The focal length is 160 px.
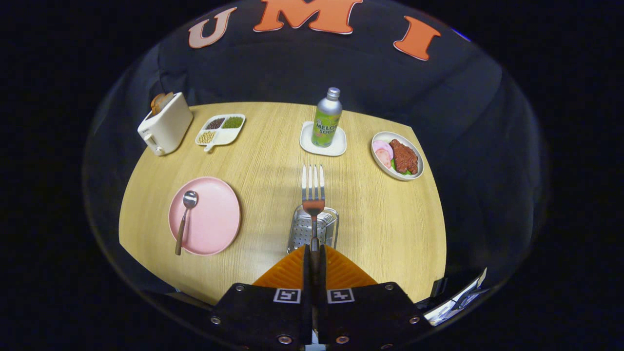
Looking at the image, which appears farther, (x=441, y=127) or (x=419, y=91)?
(x=441, y=127)

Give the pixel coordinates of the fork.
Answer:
(313,187)

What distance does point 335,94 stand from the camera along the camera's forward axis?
281 mm

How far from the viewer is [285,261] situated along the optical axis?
0.353 feet

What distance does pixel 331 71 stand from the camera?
45.8 centimetres

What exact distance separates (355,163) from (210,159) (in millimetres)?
413

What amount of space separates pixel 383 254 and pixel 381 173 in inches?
9.68

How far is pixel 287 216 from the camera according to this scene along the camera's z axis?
1.096 feet

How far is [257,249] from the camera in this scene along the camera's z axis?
288 mm

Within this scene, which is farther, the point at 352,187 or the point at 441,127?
the point at 441,127

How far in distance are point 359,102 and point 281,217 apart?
598 mm

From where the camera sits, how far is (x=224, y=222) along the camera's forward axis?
0.30 metres

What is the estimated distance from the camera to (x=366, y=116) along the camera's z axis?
1.827ft

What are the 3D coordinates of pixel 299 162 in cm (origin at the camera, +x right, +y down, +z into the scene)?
(-4.3, -5.9, 41.1)

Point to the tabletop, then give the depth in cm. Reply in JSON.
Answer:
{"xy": [380, 219], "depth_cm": 35.0}

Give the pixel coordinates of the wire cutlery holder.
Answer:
(302,229)

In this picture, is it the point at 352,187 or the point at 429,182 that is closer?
the point at 352,187

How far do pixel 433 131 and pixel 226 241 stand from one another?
0.93 metres

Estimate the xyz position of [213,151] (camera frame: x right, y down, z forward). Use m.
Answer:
(-0.304, -0.103, 0.397)

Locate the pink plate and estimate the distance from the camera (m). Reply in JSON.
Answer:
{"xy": [214, 219], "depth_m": 0.300}

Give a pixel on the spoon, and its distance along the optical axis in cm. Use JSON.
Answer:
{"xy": [185, 219], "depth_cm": 26.6}

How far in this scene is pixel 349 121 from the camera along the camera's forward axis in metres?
0.52
